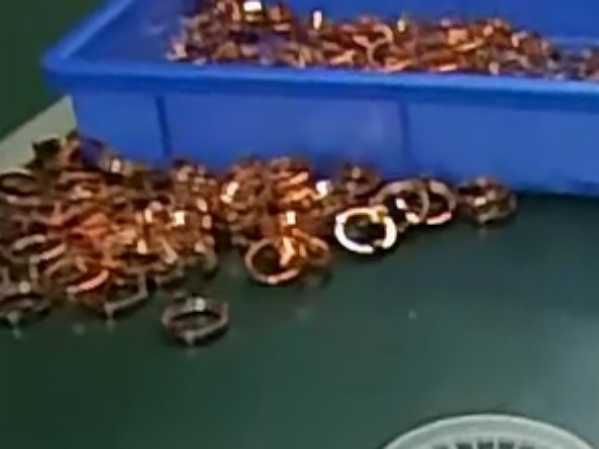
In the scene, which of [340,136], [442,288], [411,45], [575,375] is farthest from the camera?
[411,45]

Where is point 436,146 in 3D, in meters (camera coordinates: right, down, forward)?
(0.065, -0.037, 0.641)

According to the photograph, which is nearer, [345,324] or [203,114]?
[345,324]

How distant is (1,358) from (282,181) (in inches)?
5.93

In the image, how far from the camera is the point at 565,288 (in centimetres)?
58.9

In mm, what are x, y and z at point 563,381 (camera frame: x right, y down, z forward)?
(104, 62, 527)

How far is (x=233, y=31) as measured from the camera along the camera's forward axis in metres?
0.821

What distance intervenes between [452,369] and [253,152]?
7.12 inches

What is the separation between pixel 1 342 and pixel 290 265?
0.403 ft

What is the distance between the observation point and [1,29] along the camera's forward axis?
142.9 cm

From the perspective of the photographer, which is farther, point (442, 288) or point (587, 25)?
point (587, 25)

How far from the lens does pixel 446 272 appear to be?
0.594 m

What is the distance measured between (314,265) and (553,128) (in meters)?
0.135

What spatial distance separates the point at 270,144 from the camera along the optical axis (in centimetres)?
66.0

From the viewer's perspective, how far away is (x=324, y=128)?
2.116 feet

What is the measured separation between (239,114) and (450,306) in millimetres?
150

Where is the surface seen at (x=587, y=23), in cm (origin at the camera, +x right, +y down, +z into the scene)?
(17.4, -12.2, 80.6)

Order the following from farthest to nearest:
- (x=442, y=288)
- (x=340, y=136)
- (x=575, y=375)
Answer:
1. (x=340, y=136)
2. (x=442, y=288)
3. (x=575, y=375)

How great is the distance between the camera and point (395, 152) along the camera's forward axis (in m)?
0.647

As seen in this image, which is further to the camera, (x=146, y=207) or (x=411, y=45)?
(x=411, y=45)

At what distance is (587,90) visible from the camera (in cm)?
61.8

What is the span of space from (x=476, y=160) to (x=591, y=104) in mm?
62

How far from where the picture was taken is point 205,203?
633mm
